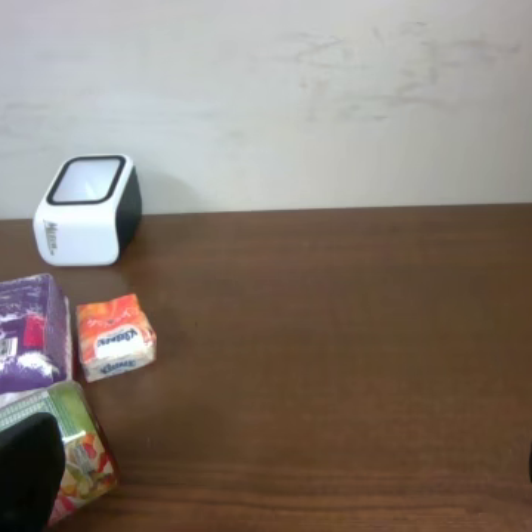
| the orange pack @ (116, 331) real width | 5 cm |
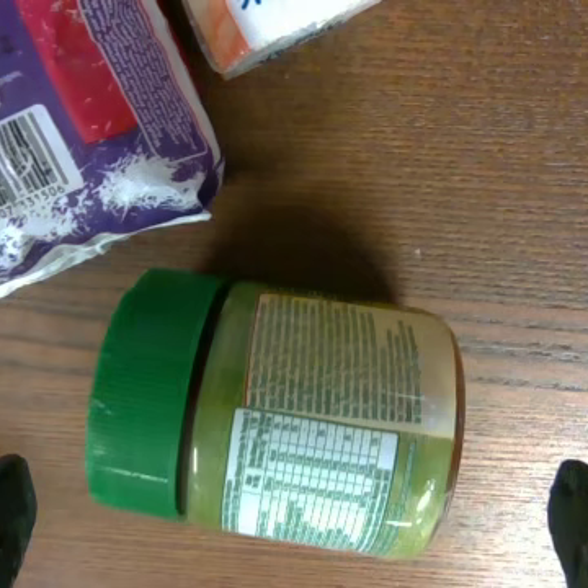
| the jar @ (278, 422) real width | 6 cm |
